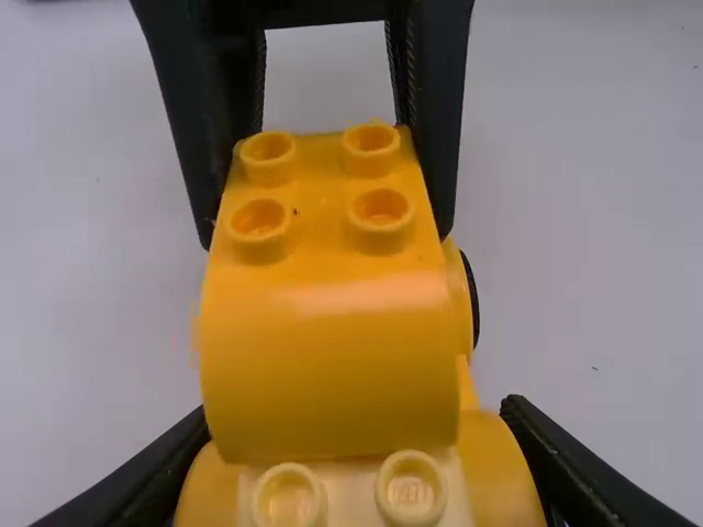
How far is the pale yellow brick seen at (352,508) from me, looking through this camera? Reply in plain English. About 2.3 in.
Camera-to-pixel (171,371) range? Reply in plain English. Pixel (171,371) sits about 4.6 in away.
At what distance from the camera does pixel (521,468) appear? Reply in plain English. Approximately 2.5 in.
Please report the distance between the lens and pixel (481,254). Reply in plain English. 5.4 in or so.
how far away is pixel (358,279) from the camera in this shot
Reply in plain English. Somewhere near 2.4 in.
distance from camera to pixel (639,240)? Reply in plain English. About 5.4 in.
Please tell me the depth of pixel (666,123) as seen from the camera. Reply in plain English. Its depth is about 7.0 in.
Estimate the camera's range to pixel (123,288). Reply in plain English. Estimated at 5.3 in.
